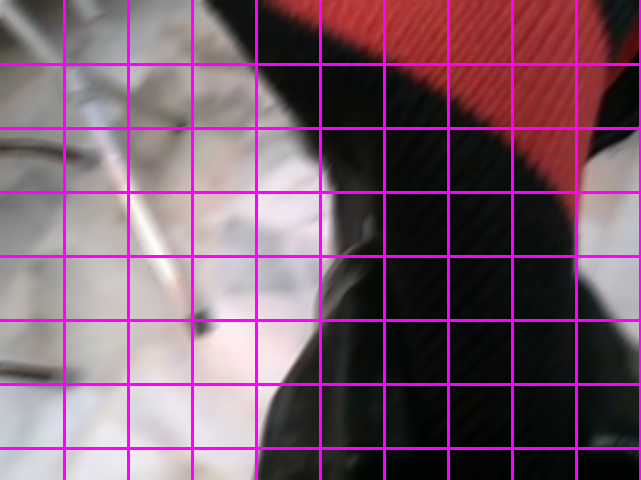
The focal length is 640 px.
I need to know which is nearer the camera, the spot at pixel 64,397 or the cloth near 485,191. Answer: the cloth near 485,191
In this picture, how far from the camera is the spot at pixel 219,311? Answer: Roughly 37.2 in.
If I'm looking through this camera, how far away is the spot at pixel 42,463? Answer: Looks like 35.0 in.
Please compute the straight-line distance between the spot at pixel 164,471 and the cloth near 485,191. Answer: I get 33.9 in.
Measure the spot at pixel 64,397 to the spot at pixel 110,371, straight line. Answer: Close to 3.0 in.
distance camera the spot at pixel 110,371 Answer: Somewhere near 37.1 in.
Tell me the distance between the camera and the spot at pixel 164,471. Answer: Approximately 32.6 in.
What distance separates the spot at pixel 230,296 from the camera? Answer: Estimated at 37.6 in.
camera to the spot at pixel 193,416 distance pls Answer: It's roughly 33.9 in from the lens.
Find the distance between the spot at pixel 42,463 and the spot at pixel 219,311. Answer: They're about 12.6 in apart.
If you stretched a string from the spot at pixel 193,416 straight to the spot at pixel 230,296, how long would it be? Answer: Straight line: 7.4 in.
